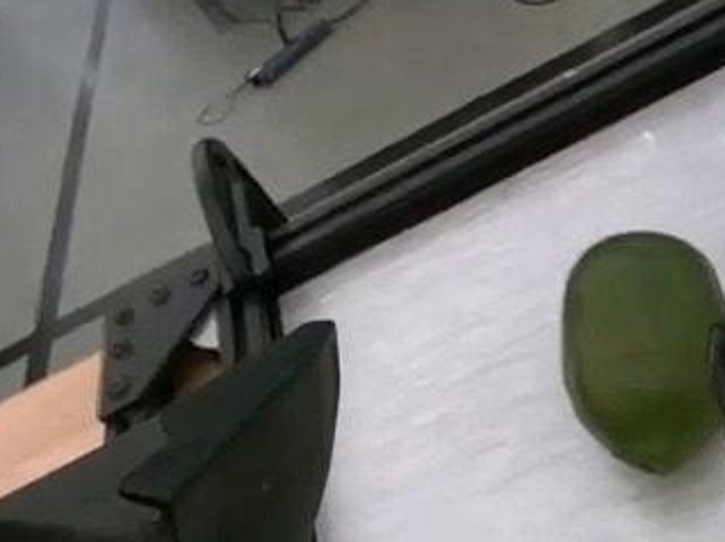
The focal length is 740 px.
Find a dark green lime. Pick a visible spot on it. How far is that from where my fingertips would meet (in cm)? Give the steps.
Where the fingertips would meet: at (519, 359), depth ≈ 11.0 cm
Dark green lime: at (648, 349), depth ≈ 19.7 cm
Forward = object depth - fingertip depth = 19.7 - 11.0 = 8.7 cm
Right of the fingertips ≈ 4.3 cm
Down from the fingertips ≈ 1.3 cm
Total distance = √(forward² + right² + down²) = √(8.7² + 4.3² + 1.3²) = 9.8 cm
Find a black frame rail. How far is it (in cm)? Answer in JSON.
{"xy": [628, 67], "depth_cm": 31.3}
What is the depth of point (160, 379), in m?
0.301
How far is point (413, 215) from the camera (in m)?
0.325
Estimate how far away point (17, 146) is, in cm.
239.0
